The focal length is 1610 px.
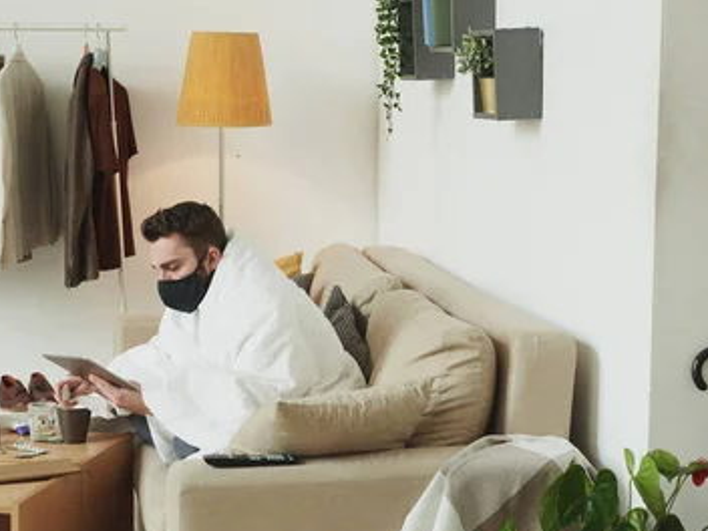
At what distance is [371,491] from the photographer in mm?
3577

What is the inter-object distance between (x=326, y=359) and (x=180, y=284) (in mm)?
494

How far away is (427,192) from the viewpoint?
5526 millimetres

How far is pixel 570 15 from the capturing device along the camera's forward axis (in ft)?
12.9

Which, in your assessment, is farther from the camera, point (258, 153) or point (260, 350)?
point (258, 153)

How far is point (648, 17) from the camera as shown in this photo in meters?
3.47

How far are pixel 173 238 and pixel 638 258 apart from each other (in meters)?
1.39

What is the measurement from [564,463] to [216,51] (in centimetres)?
280

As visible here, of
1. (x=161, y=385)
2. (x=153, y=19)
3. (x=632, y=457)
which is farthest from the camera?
(x=153, y=19)

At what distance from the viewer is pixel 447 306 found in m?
4.38

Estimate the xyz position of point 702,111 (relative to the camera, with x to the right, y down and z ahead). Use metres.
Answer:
(0.76, -0.33, 3.48)

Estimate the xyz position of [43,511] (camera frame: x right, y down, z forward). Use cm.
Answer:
(-75, 59, 387)

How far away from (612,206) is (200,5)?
3046 millimetres

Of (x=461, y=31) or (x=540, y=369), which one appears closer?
(x=540, y=369)

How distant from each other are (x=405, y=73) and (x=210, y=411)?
74.3 inches

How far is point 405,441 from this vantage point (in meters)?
3.75

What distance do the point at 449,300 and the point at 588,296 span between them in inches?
25.4

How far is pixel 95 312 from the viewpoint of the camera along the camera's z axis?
21.2ft

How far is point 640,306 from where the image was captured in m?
3.55

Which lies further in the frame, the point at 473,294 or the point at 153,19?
the point at 153,19

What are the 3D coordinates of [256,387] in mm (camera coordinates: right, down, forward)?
(-245, 306, 4036)

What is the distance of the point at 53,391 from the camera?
467 cm

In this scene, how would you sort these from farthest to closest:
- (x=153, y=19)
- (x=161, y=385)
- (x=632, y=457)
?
(x=153, y=19)
(x=161, y=385)
(x=632, y=457)
